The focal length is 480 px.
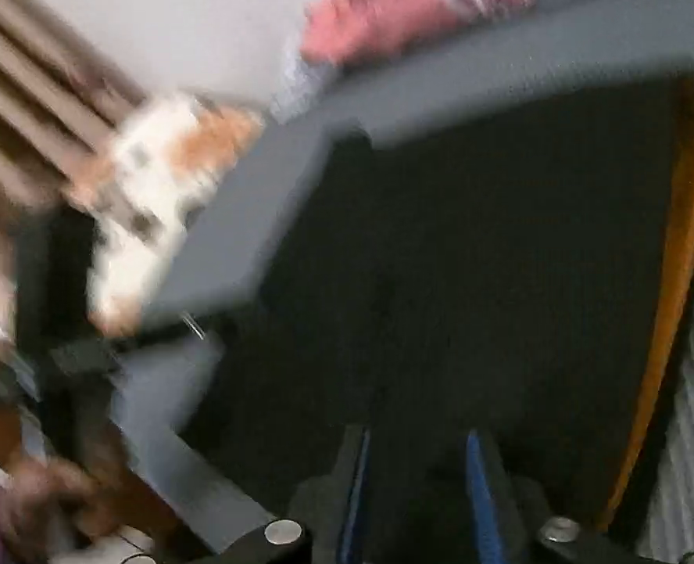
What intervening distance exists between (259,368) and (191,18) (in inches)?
31.99

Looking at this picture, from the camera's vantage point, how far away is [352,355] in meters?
0.225

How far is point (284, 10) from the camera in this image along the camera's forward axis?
0.713 meters

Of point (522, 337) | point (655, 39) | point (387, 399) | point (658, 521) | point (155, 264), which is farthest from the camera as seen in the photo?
point (155, 264)

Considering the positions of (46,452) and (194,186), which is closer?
(46,452)

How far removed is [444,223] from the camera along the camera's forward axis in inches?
8.76

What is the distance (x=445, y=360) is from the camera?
0.596 feet

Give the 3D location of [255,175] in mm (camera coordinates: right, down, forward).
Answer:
(-123, -139, 617)

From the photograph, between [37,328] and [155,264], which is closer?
[37,328]

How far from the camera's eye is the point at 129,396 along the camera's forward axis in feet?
1.643

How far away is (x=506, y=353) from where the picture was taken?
16.1cm

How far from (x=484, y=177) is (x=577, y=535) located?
0.583 ft

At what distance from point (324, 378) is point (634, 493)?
15.0cm

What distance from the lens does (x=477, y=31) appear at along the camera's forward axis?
0.422 m

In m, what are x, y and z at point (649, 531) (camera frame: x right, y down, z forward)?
(0.088, 0.075, 0.109)

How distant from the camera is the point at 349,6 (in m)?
0.536

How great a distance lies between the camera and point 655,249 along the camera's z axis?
13.4cm

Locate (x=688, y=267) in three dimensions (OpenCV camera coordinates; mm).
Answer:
(113, -7, 132)

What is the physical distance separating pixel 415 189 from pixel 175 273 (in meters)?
0.452

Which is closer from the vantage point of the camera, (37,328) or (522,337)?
(522,337)

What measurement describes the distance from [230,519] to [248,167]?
1.667 ft

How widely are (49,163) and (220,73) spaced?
1.554 ft

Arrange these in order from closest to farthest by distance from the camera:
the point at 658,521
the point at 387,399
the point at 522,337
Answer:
the point at 658,521
the point at 522,337
the point at 387,399
